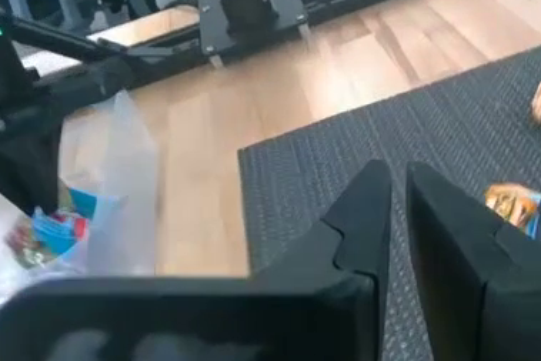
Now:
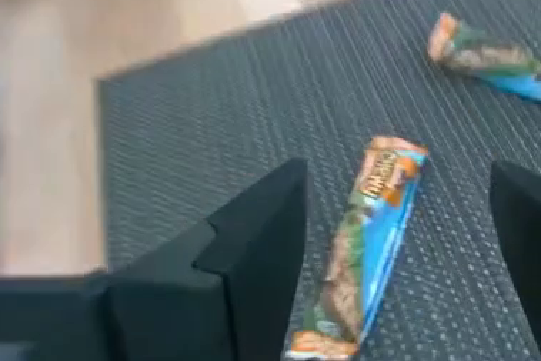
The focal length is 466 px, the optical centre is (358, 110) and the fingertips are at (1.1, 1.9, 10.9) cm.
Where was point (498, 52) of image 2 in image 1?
out of view
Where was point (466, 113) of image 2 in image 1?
out of view
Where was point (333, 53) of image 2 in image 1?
[442, 121]
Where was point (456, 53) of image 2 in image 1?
out of view
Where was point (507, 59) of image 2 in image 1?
out of view
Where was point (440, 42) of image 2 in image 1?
out of view
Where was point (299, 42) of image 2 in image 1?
[411, 113]
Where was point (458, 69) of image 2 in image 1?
out of view
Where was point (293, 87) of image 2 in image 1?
[409, 148]
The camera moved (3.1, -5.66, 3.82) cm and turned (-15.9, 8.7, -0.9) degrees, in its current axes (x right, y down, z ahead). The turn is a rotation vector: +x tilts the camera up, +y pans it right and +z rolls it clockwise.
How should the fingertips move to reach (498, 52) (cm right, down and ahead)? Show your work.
Match in image 1: out of view, so can't triangulate
Estimated depth ≈ 30.8 cm
Right of the camera = (x - centre x) × depth / focal length = (498 - 358) × 30.8 / 466 = 9.3 cm
Down from the camera = (y - centre y) × depth / focal length = (52 - 110) × 30.8 / 466 = -3.8 cm
Offset = (right, down, depth) - fingertips = (9.3, -3.8, 30.8) - (1.1, 1.9, 10.9) = (8.2, -5.7, 19.9) cm
Is that point where the fingertips would close? no
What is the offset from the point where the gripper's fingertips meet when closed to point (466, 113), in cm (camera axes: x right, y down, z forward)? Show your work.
Match in image 1: out of view, so can't triangulate
Estimated depth ≈ 31.1 cm
Right of the camera = (x - centre x) × depth / focal length = (466 - 358) × 31.1 / 466 = 7.2 cm
Down from the camera = (y - centre y) × depth / focal length = (113 - 110) × 31.1 / 466 = 0.2 cm
Offset = (right, down, depth) - fingertips = (7.2, 0.2, 31.1) - (1.1, 1.9, 10.9) = (6.1, -1.7, 20.2) cm
Is that point where the fingertips would close? no
